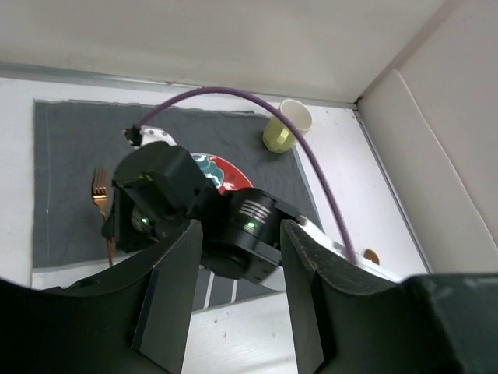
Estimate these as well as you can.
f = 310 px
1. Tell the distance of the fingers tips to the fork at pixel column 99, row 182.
About 38.4 cm
